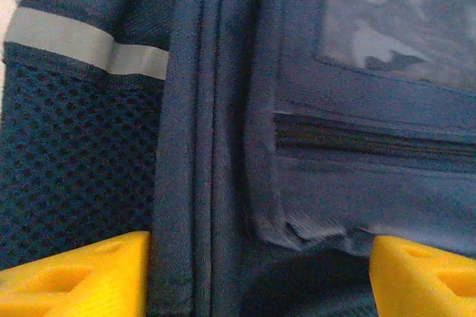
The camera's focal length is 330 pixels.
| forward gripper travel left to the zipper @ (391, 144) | 0.027m |
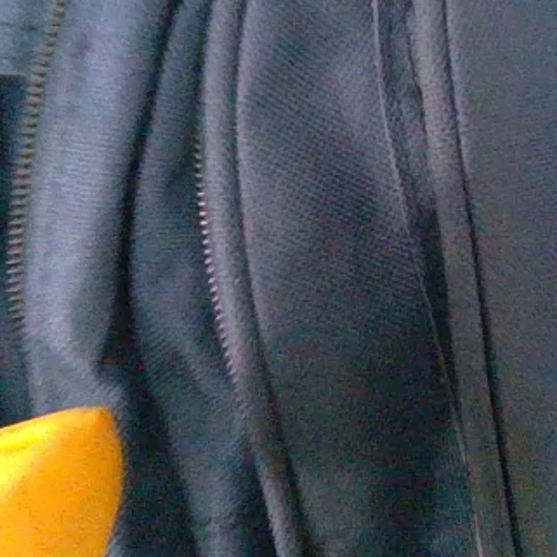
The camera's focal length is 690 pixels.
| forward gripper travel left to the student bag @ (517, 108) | 0.034m |
